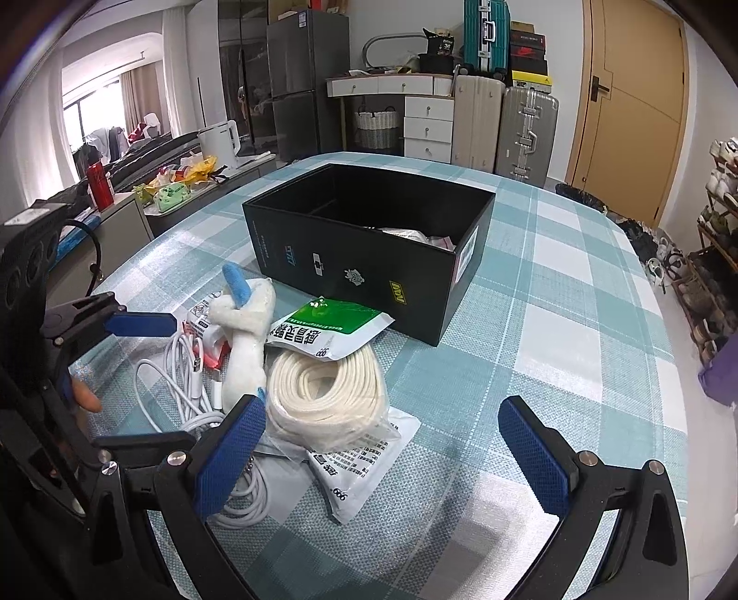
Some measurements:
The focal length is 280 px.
<question>Locate a green-and-white packet with one point.</question>
<answer>(332, 328)</answer>
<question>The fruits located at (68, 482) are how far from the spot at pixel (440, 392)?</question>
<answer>Not in the image</answer>
<question>Where in the image do you see a black box, and how far from the camera (in millimeters)?</question>
<answer>(369, 240), 161 mm</answer>
<question>How far away does the spot at pixel (303, 390) sit from the point where this was shot?</question>
<answer>About 139 mm</answer>
<question>Let me know the depth of the kettle.</question>
<answer>About 839 mm</answer>
